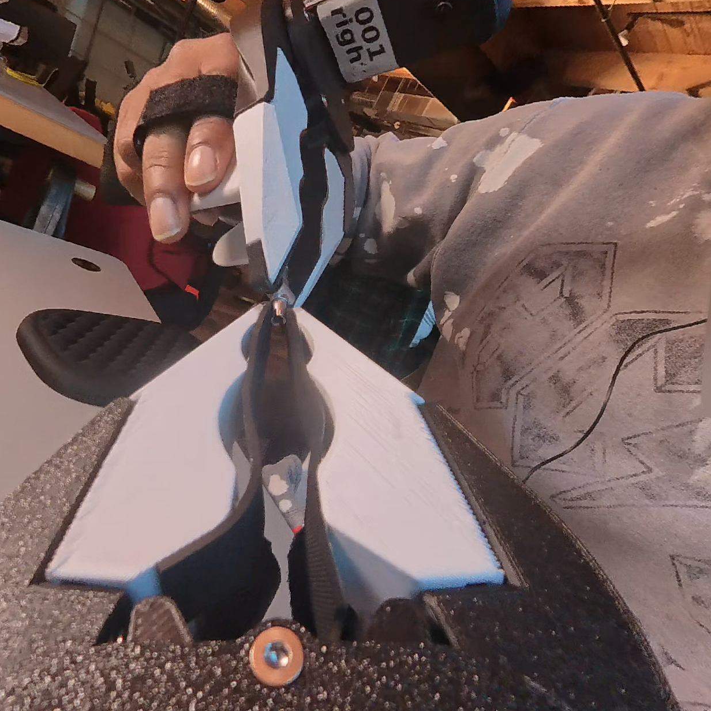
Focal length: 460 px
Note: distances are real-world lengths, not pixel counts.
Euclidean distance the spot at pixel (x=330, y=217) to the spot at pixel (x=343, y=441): 12.8 cm
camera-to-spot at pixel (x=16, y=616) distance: 5.3 cm
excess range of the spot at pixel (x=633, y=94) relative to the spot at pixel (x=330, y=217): 15.4 cm
